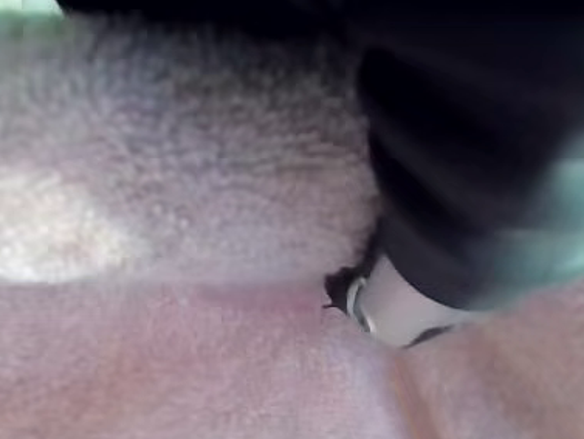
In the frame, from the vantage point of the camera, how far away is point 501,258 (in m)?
0.09

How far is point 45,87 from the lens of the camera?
0.13 metres

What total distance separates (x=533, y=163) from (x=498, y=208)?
0.50 inches

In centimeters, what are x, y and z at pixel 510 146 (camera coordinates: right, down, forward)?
(3.2, -1.1, 7.0)

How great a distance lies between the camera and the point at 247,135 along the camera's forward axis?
128 millimetres

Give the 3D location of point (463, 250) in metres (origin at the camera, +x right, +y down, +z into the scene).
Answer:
(0.034, 0.006, 0.092)

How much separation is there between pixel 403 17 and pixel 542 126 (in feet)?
0.08

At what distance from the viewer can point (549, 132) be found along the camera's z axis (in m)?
0.07

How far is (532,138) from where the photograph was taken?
6.8cm

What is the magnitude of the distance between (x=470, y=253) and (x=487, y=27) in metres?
0.04

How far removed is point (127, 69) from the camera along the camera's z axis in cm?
12.8

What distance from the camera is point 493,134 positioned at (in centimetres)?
7.1

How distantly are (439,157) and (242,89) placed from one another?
0.06 m

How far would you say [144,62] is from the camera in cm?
12.6

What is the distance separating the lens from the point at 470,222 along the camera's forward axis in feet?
0.29

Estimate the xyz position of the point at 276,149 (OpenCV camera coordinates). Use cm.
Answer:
(-0.4, -1.9, 12.9)
